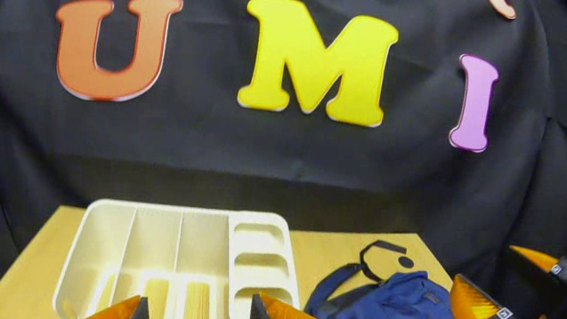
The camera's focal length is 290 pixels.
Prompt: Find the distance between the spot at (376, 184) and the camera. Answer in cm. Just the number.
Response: 73.6

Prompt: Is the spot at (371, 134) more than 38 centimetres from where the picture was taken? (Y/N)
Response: Y

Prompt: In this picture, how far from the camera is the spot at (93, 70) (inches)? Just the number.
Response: 19.4

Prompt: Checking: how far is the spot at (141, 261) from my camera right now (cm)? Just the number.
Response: 46.3

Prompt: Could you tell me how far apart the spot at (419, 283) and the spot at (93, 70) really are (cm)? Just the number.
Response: 89.2

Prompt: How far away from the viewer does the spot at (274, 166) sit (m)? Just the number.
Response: 0.659

